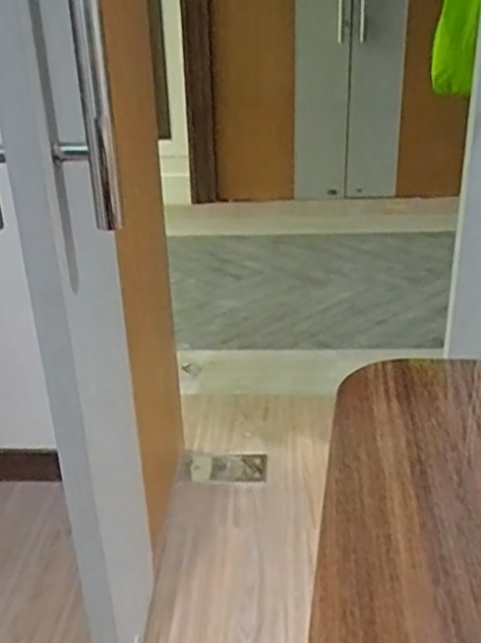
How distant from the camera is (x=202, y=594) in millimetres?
1532

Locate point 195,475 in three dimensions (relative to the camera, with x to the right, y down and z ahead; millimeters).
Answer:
(-126, 429, 1916)

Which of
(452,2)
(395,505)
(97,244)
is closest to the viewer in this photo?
(395,505)

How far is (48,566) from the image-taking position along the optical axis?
169.2cm

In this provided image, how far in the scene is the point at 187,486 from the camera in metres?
1.89

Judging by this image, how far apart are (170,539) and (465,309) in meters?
0.91

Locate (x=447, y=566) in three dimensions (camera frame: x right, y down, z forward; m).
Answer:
(0.170, 0.202, 0.565)

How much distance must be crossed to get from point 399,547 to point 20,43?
648 millimetres

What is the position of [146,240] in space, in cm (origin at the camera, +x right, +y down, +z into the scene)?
(-22.1, -18.9, 159.6)

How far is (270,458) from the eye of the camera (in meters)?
1.96

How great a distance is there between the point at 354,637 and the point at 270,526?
1.24 meters

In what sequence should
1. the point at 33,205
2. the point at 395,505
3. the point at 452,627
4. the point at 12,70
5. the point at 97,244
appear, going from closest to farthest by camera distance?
the point at 452,627
the point at 395,505
the point at 12,70
the point at 33,205
the point at 97,244

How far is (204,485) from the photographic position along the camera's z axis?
1.88 m

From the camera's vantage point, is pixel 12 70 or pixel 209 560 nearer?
pixel 12 70

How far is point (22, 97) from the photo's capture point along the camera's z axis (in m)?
0.78

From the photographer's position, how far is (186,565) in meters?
1.60

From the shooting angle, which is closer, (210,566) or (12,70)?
(12,70)

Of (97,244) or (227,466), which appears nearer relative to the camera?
(97,244)

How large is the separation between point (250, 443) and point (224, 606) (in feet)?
1.98

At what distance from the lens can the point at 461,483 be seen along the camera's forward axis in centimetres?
66.1

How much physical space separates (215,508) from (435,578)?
1.29 meters

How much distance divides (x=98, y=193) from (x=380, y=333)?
2.13m

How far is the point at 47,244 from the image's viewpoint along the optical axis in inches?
37.70
